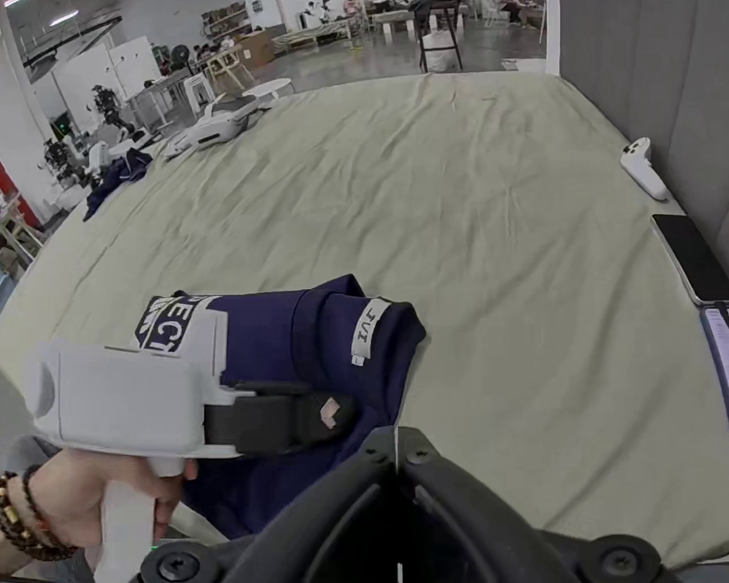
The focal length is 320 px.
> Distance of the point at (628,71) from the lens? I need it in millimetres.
352 millimetres.
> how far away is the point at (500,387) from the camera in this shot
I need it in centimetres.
23.8 centimetres.
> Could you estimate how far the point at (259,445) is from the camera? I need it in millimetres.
182 millimetres.
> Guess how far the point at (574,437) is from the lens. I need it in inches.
7.6 inches.
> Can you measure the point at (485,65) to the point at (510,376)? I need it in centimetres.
349.6 centimetres.
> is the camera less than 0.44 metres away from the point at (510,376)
Yes.
